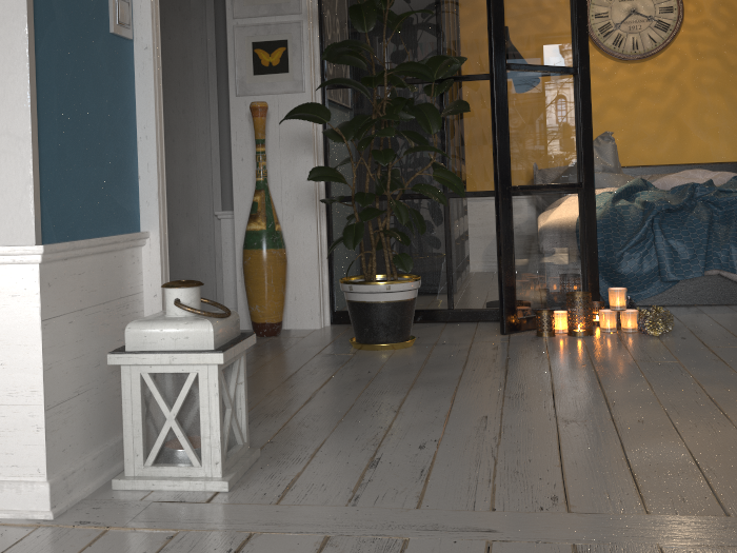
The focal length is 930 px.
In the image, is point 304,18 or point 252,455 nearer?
point 252,455

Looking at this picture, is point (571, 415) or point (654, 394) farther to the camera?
point (654, 394)

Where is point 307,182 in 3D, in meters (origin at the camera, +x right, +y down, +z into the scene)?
(-0.30, -0.47, 4.61)

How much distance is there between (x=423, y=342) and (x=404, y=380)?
796mm

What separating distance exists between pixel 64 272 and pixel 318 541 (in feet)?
2.77

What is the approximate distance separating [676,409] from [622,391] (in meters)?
0.27

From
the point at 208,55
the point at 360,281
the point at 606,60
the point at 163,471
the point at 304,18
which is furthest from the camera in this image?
the point at 606,60

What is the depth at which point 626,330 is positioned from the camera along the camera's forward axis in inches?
165

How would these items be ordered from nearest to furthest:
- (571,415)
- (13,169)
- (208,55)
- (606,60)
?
1. (13,169)
2. (571,415)
3. (208,55)
4. (606,60)

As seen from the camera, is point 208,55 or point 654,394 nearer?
point 654,394

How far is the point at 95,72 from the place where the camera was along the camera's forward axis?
90.7 inches

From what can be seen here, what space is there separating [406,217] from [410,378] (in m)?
0.82

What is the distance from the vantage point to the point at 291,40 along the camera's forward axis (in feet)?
14.9

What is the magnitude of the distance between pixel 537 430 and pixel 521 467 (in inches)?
13.8

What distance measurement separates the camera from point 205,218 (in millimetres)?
5089

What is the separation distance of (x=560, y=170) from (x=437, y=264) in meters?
0.78

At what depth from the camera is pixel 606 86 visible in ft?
23.0

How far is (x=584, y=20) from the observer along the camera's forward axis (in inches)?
175

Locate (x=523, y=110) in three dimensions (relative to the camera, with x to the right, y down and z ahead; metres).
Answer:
(0.71, -0.76, 4.23)

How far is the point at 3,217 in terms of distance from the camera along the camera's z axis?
2016mm

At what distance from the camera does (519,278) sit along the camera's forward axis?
168 inches

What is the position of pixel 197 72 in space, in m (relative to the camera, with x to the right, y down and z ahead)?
(-0.94, -1.12, 5.01)

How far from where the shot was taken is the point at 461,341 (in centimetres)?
417
